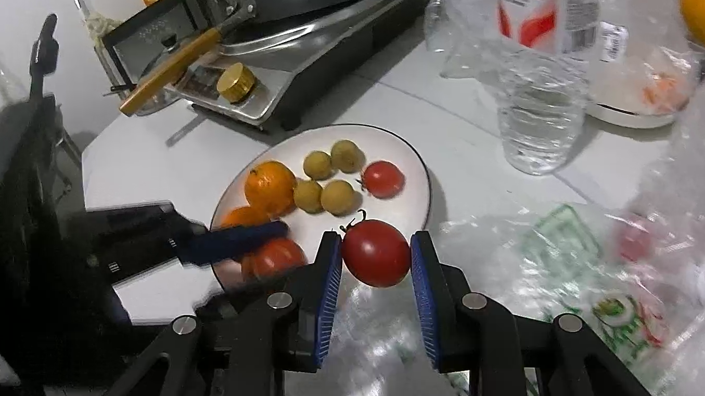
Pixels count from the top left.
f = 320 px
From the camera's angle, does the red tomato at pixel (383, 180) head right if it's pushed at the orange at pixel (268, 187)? no
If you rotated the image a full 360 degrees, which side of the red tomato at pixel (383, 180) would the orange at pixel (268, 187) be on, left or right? left
